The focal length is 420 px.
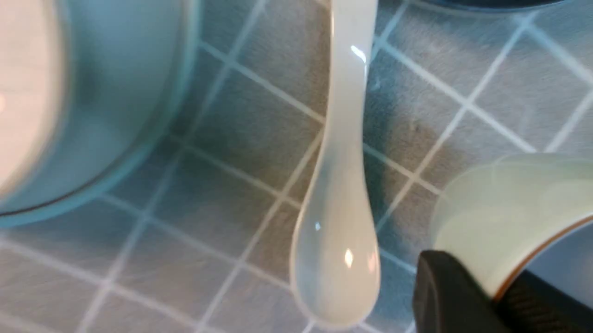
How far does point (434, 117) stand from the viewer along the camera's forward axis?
0.187m

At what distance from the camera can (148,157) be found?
17.9cm

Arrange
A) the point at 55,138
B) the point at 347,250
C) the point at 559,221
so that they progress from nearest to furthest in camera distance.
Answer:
1. the point at 559,221
2. the point at 55,138
3. the point at 347,250

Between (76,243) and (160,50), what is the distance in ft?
0.321

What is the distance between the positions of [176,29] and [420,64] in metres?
0.099

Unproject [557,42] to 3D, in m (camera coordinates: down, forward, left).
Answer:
(-0.057, 0.181, -0.109)

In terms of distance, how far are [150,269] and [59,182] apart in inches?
2.29

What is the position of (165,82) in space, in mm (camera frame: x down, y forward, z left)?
(-33, 153, 51)

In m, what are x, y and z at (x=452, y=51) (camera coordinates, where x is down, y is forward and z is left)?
(-0.052, 0.178, -0.062)

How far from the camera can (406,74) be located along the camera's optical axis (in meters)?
0.179

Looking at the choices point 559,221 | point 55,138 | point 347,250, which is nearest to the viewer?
point 559,221

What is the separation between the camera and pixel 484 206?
13.0 cm

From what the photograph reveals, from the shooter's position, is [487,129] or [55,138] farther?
[487,129]

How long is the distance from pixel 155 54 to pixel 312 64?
6.1 centimetres

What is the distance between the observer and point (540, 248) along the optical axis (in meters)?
0.099

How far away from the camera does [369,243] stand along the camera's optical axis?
17.9cm

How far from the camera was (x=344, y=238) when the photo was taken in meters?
0.180

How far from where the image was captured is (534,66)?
0.603 feet

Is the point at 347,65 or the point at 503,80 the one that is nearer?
the point at 347,65

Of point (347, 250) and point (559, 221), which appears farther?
point (347, 250)

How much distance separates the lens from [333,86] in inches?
6.57

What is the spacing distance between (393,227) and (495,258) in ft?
0.325
